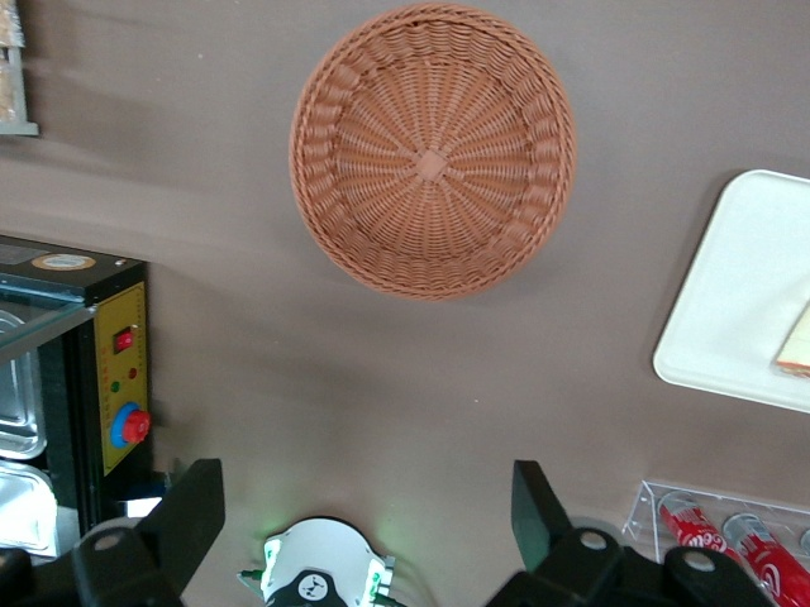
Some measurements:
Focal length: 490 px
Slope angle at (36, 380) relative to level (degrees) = 30
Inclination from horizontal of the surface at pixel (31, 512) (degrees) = 4
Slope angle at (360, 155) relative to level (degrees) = 1
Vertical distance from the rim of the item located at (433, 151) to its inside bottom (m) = 0.045
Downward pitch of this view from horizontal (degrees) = 71
